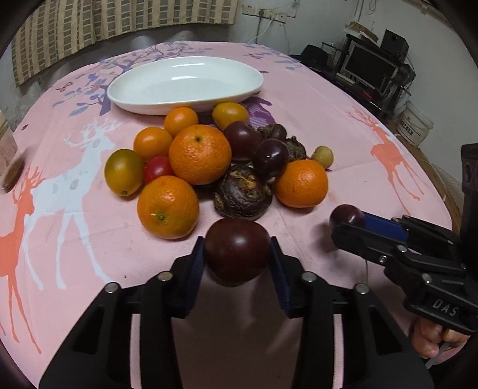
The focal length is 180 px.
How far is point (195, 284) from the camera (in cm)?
8.4
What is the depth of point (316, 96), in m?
0.318
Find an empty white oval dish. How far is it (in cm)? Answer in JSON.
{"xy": [185, 87], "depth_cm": 26.2}
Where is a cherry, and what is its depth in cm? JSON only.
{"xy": [346, 215], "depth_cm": 10.7}
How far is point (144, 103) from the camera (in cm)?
16.4
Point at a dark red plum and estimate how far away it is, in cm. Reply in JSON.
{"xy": [237, 254], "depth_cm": 9.4}
